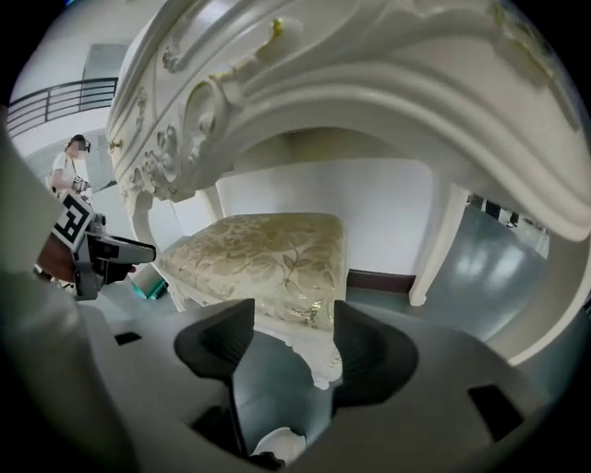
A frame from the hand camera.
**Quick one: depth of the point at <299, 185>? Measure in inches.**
19.0 inches

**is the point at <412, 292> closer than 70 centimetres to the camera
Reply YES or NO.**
YES

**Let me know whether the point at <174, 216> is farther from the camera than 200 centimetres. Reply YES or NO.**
NO

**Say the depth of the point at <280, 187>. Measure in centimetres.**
51.7 centimetres

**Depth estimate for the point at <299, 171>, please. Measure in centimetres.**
45.5 centimetres

